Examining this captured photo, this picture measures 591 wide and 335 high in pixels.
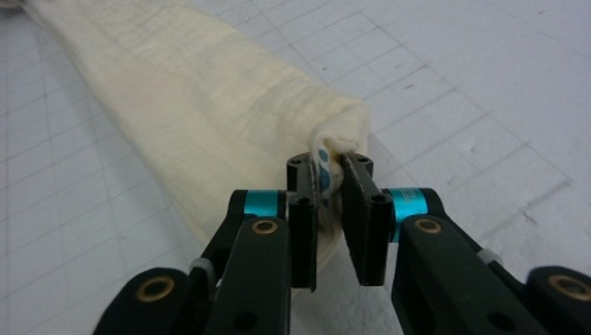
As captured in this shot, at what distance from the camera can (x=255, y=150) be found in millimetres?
131

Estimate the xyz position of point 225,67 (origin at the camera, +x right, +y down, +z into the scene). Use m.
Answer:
(-0.039, -0.055, 0.168)

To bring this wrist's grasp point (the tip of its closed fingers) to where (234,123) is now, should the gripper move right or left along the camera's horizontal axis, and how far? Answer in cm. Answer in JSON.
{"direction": "left", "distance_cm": 3.7}

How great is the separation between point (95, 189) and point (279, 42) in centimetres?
12.5

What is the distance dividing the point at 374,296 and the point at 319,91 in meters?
0.091

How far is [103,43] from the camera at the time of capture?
195 mm

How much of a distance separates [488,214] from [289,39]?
0.446 ft

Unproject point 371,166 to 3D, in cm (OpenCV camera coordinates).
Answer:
(2.4, 0.0, 9.5)

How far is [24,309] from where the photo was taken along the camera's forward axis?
0.119m

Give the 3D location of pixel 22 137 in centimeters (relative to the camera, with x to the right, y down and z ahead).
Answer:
(-15.3, -1.7, 16.9)

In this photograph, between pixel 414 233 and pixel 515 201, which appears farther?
pixel 515 201

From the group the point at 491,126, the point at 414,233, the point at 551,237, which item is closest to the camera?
the point at 414,233

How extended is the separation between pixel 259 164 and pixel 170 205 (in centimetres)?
4.3

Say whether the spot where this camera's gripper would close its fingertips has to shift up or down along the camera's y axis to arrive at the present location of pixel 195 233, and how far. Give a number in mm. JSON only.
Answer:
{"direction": "down", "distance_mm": 19}

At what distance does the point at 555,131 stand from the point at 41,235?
22.7 centimetres

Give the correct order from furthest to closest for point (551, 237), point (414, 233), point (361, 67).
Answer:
1. point (361, 67)
2. point (551, 237)
3. point (414, 233)

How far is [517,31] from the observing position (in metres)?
0.155

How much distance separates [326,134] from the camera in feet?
0.376

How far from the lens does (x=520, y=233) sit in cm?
10.7

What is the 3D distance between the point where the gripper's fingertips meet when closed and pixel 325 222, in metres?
0.019

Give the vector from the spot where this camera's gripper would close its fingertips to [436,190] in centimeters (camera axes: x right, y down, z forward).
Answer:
(4.7, 0.3, 0.7)

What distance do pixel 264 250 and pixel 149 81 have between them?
15.1 centimetres

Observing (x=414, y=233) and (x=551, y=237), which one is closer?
(x=414, y=233)

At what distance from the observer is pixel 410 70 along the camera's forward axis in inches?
6.00

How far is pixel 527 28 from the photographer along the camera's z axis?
0.155 m

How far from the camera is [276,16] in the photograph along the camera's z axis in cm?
19.1

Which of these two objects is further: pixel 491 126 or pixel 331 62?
pixel 331 62
